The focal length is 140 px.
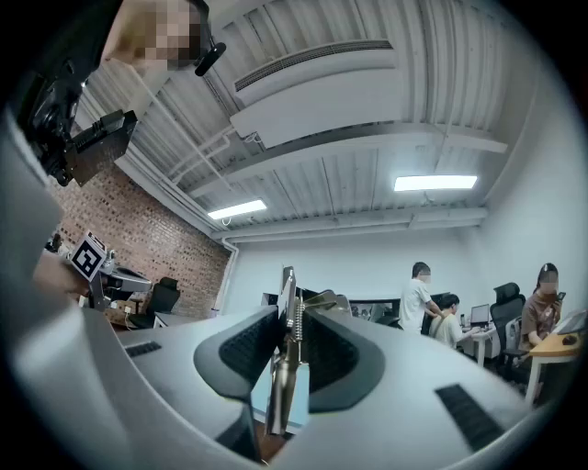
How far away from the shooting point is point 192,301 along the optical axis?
2.134m

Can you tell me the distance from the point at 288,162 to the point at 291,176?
0.479m

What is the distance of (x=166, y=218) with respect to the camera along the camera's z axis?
1.888m

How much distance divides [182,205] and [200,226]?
1.968 ft

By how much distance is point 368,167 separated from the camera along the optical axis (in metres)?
1.572

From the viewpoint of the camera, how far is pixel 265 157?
1.433 m

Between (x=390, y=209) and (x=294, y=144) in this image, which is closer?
(x=294, y=144)

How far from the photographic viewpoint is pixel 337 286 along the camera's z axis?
219.1 centimetres

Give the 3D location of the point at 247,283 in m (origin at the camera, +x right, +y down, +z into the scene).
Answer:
(-0.952, 1.000, 2.639)

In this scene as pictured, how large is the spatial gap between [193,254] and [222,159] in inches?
73.13

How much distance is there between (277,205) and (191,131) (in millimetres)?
1697

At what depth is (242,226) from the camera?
3.034m

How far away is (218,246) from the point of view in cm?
287.7

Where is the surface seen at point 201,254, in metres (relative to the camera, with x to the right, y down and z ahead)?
(-1.884, 0.425, 2.491)

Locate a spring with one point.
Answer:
(299,323)

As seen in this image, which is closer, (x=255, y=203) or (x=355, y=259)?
(x=255, y=203)

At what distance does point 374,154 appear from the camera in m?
1.408

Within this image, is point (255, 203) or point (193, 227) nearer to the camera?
point (255, 203)
